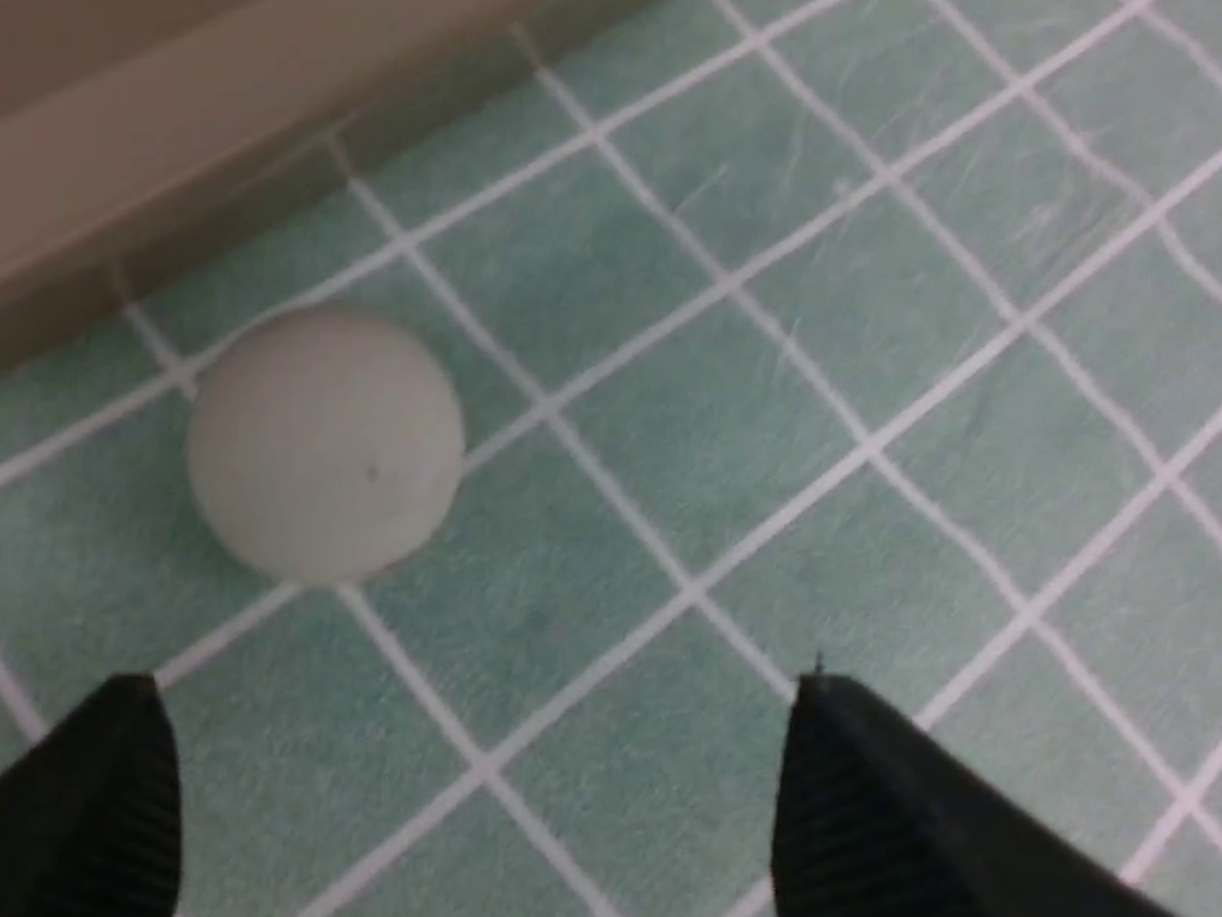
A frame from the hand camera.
the ball how wide
(Unit: cm) Return JSON. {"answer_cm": 4.0}
